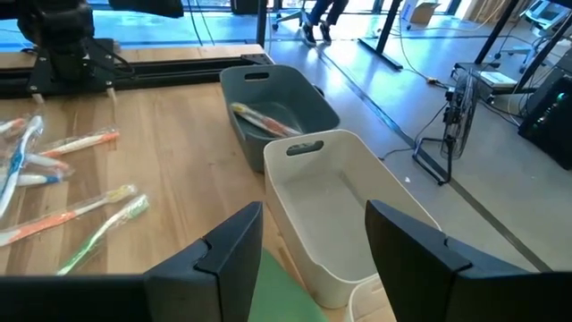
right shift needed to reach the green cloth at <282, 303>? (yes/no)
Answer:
No
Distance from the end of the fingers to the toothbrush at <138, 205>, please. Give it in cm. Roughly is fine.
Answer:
About 31 centimeters from the toothbrush at <138, 205>.
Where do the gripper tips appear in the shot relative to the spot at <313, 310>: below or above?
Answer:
In the shot, the gripper tips are above the spot at <313, 310>.
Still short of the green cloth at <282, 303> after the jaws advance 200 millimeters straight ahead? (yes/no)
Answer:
No
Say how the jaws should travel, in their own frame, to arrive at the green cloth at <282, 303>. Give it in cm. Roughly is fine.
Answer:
Move the gripper 2 centimeters to the left, 17 centimeters down and 12 centimeters forward.
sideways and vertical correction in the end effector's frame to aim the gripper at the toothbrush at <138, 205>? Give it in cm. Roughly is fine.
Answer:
The alignment correction needed for the toothbrush at <138, 205> in the tool frame is 20 centimeters to the left and 12 centimeters down.
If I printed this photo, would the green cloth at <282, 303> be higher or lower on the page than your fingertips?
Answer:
In the photo, the green cloth at <282, 303> appears lower than the fingertips.
